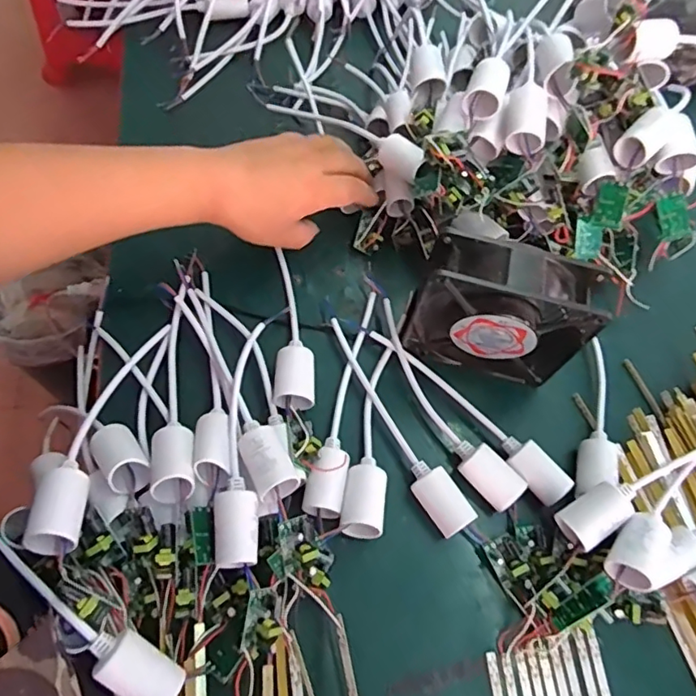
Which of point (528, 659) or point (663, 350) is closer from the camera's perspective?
point (528, 659)

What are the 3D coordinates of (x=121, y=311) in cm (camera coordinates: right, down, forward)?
(-18.6, -3.0, 45.5)

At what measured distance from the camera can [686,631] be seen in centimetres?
38.3

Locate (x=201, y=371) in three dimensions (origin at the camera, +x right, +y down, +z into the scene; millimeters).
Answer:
(-111, 18, 422)

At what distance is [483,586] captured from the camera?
0.386m

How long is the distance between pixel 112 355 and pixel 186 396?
9.3cm

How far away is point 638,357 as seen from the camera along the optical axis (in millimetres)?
481

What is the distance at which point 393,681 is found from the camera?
1.176ft

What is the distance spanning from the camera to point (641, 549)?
0.351 metres

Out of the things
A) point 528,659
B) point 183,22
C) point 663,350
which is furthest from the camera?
point 183,22

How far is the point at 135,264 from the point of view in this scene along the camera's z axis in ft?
1.518

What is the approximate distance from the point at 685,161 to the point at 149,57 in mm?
514

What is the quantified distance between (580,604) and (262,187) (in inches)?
14.29

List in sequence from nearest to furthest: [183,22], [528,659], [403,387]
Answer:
1. [528,659]
2. [403,387]
3. [183,22]

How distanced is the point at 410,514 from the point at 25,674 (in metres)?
0.248

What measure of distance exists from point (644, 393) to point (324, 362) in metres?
0.267

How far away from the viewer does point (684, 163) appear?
440 millimetres

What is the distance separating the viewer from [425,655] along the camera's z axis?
0.367 m

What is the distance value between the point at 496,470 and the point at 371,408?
10.2 centimetres

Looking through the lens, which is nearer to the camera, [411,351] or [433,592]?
[433,592]

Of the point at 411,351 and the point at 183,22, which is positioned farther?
the point at 183,22

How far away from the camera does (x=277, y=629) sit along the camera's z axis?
0.330 meters

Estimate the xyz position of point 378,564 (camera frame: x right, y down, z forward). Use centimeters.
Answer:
(2.1, 15.2, 39.2)
